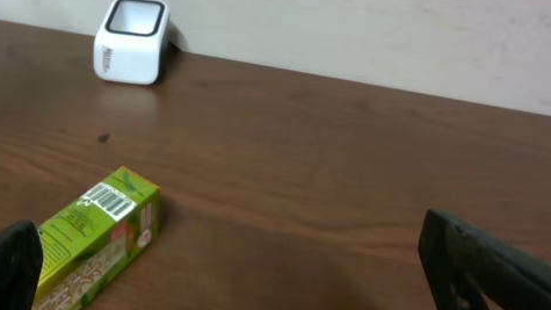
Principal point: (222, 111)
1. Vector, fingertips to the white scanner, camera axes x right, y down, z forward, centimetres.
(-11.8, -13.6, 39.2)
